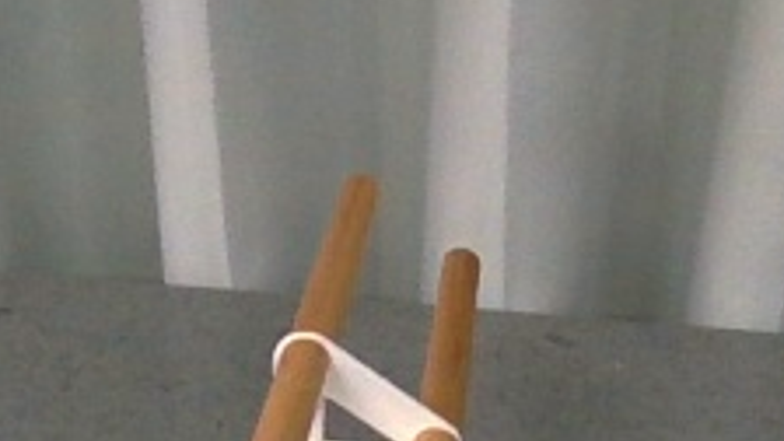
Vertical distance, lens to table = 34.5cm
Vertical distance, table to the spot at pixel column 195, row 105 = 10.4cm
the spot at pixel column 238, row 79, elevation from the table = 11.8cm
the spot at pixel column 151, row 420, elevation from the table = 0.0cm
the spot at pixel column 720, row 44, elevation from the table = 14.6cm
